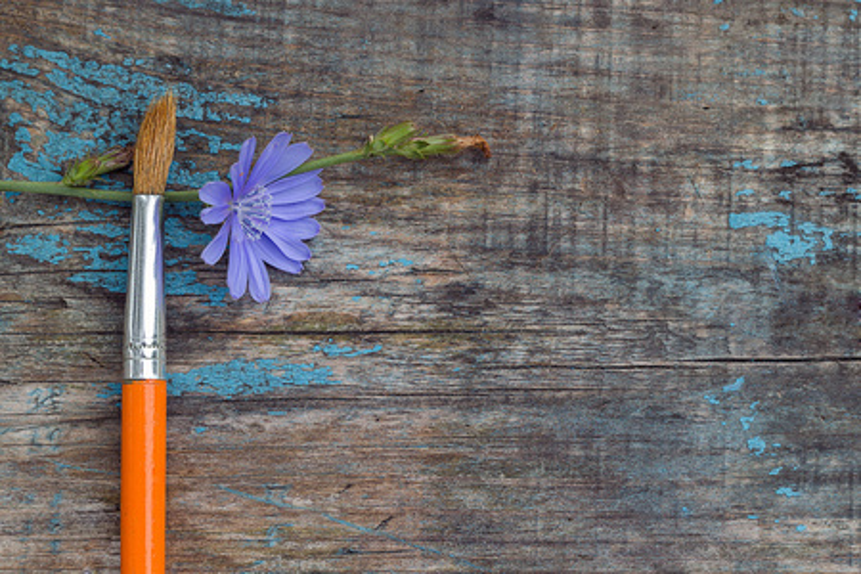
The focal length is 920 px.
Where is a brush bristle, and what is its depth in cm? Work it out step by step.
Position in the image: (155, 148)
Opposite edges: (146, 194), (169, 92)
Size in pixels = sqrt((169 - 146)^2 + (194 - 92)^2) = 105 px
Real size ≈ 2.2 cm
Depth = focal length * real size / size in pixels = 920 * 2.2 / 105 = 19.3 cm
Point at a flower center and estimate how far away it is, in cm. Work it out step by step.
Position in the image: (255, 213)
Opposite edges: (251, 240), (259, 186)
Size in pixels = sqrt((259 - 251)^2 + (240 - 186)^2) = 55 px
Real size ≈ 1.1 cm
Depth = focal length * real size / size in pixels = 920 * 1.1 / 55 = 18.4 cm
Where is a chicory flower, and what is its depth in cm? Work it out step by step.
Position in the image: (263, 215)
Opposite edges: (238, 297), (286, 134)
Size in pixels = sqrt((286 - 238)^2 + (297 - 134)^2) = 170 px
Real size ≈ 3.6 cm
Depth = focal length * real size / size in pixels = 920 * 3.6 / 170 = 19.5 cm
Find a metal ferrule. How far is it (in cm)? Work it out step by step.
Position in the image: (146, 293)
Opposite edges: (142, 377), (148, 196)
Size in pixels = sqrt((148 - 142)^2 + (377 - 196)^2) = 181 px
Real size ≈ 3.8 cm
Depth = focal length * real size / size in pixels = 920 * 3.8 / 181 = 19.3 cm
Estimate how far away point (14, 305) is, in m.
0.20
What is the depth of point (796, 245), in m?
0.22
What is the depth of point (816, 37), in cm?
22.0
